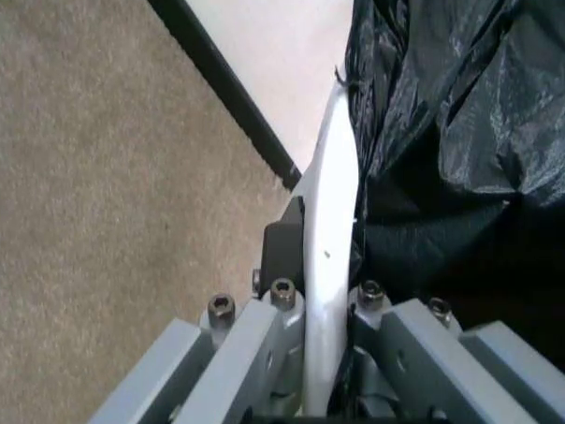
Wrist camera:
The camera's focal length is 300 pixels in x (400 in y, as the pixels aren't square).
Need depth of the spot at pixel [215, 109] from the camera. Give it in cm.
53 cm
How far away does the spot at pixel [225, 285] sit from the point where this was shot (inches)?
21 in
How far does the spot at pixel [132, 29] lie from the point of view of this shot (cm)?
41 cm
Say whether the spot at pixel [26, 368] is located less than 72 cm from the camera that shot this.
yes
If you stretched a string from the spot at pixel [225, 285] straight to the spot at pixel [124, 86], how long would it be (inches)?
11 in
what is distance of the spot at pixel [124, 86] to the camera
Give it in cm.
40 cm
